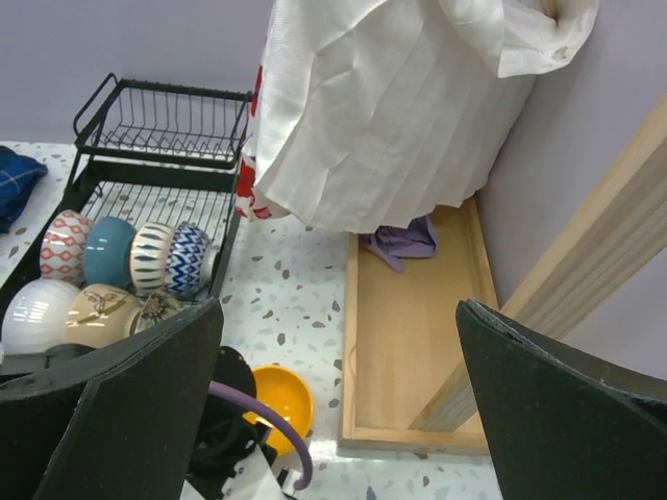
Which object, point (15, 238) or point (109, 120), has more distance to the camera? point (109, 120)
Which object, point (87, 142) or point (387, 201), has more distance to the camera? point (87, 142)
Which object, point (489, 98) or point (71, 86), has more distance to the camera? point (71, 86)
